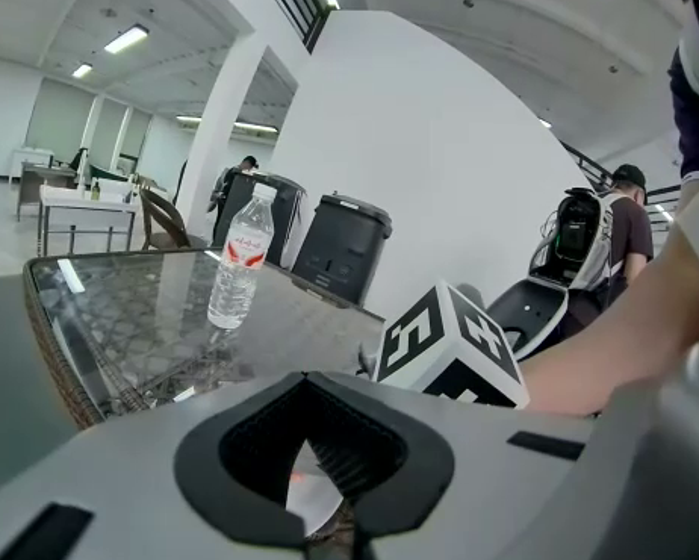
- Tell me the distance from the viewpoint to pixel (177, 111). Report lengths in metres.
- ~3.305 m
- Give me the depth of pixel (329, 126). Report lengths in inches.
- ~89.7 in
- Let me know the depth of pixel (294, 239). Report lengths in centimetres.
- ~217.3 cm
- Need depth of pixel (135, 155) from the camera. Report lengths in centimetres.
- ~334.0 cm
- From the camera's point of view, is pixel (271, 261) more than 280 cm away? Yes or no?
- No
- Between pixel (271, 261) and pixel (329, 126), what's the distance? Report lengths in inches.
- ~66.4 in
